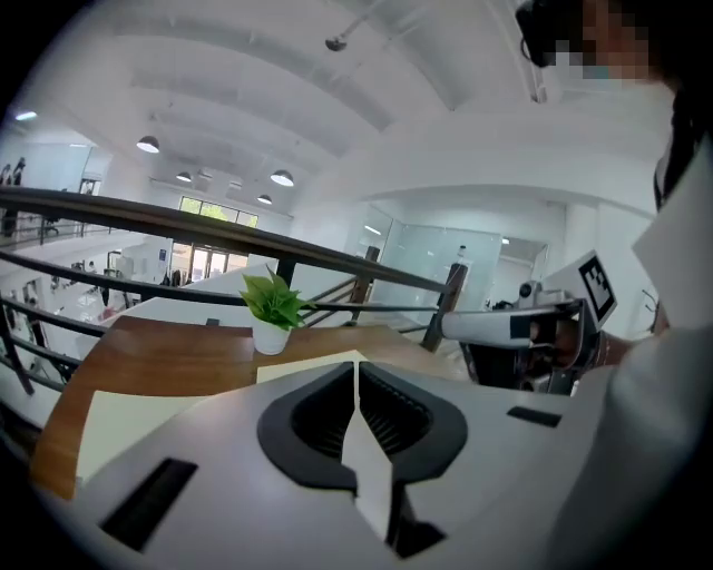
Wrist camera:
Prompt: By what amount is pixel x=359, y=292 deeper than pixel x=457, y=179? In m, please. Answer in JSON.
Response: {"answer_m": 1.04}

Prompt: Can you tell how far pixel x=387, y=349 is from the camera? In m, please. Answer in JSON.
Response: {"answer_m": 0.59}

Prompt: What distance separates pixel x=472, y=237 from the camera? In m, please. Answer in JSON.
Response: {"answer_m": 3.22}

